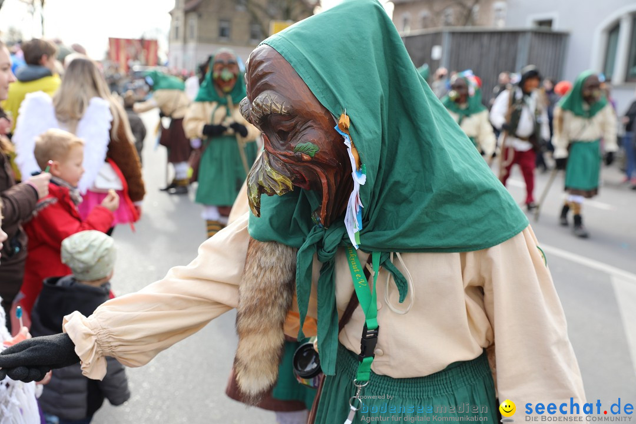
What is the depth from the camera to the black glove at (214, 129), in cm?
542.6
